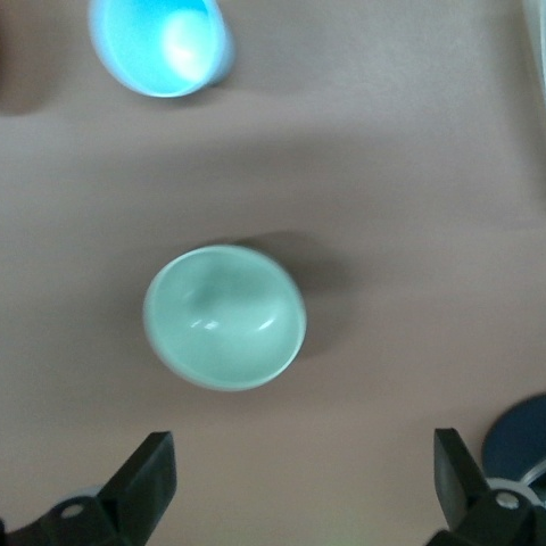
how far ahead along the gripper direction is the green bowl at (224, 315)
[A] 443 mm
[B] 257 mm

B

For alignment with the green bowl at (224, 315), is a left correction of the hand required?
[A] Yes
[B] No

A

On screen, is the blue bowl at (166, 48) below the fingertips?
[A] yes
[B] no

B

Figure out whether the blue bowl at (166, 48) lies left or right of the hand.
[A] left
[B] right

A

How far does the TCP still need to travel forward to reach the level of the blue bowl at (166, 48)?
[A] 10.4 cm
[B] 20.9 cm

B

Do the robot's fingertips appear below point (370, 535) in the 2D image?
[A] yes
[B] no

B

